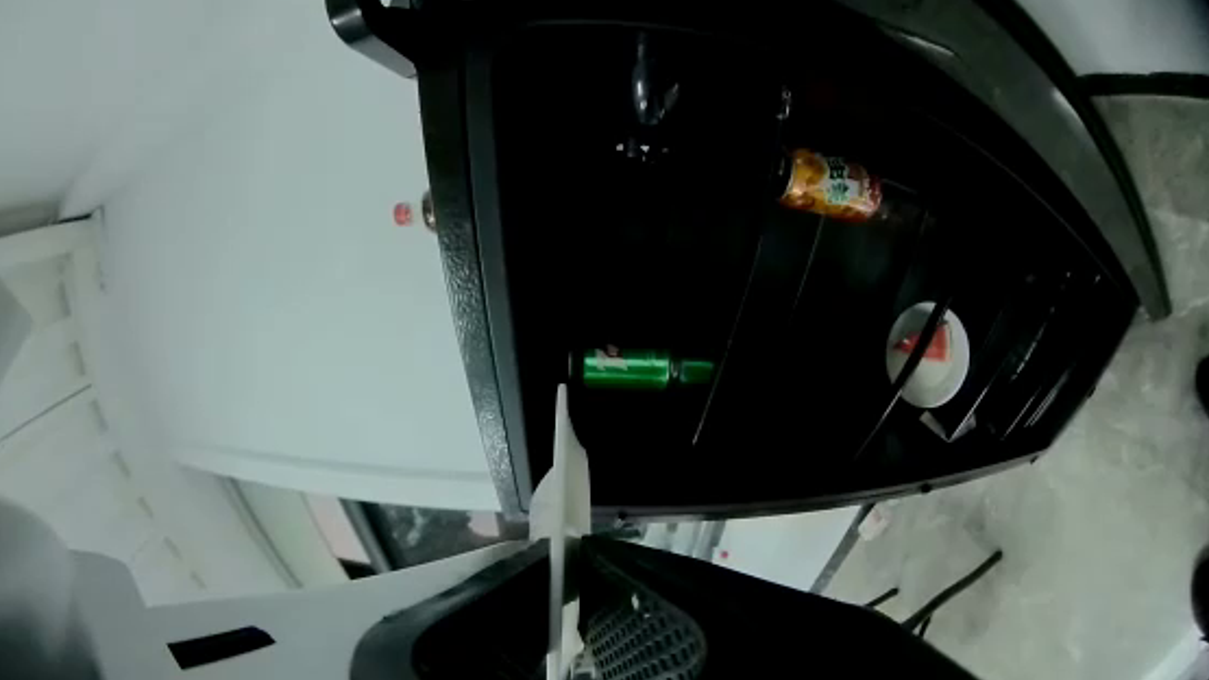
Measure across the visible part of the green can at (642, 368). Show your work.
True size ≈ 14.7 cm
Opposite edges: (582, 368), (713, 368)
Size in pixels = 713 - 582 = 131 px
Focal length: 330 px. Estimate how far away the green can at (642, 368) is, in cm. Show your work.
Depth = focal length · true size / size in pixels = 330 · 14.7 / 131 = 37.0 cm
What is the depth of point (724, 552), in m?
1.076
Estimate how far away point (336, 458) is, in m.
0.716
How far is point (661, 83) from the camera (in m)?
0.124
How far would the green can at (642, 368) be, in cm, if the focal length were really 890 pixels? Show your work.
Depth = focal length · true size / size in pixels = 890 · 14.7 / 131 = 99.9 cm
